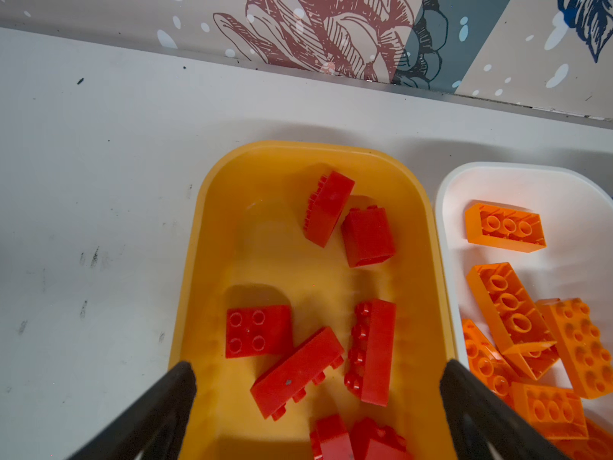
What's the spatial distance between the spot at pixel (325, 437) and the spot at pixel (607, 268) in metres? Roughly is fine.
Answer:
~0.26 meters
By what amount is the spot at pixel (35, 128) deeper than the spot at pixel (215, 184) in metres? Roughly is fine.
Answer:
~0.07 meters
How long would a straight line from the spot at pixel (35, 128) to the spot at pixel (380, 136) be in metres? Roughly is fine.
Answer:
~0.34 meters
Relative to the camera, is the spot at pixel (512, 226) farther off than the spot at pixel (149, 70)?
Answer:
No
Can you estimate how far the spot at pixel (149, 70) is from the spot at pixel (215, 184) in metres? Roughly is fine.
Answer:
~0.19 meters
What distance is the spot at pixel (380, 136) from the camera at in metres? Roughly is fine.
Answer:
~0.28 meters
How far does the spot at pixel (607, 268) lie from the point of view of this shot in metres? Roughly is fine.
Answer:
~0.20 meters
